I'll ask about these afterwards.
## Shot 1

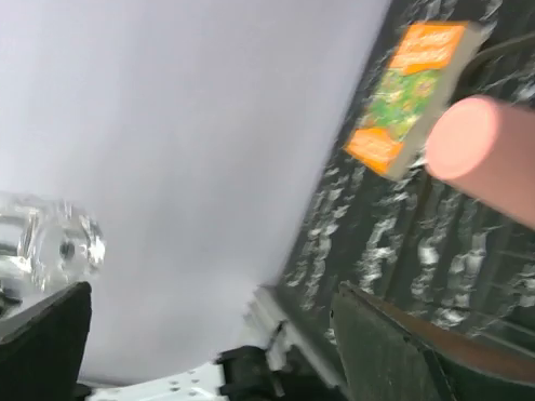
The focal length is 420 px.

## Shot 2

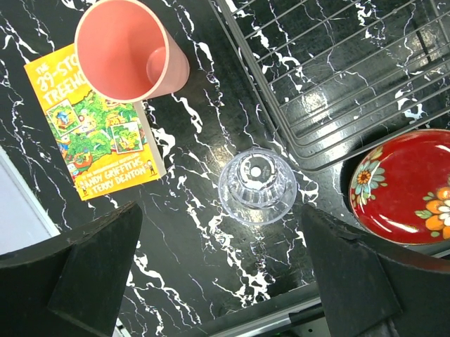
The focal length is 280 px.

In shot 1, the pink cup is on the right.
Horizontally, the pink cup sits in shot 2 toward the left.
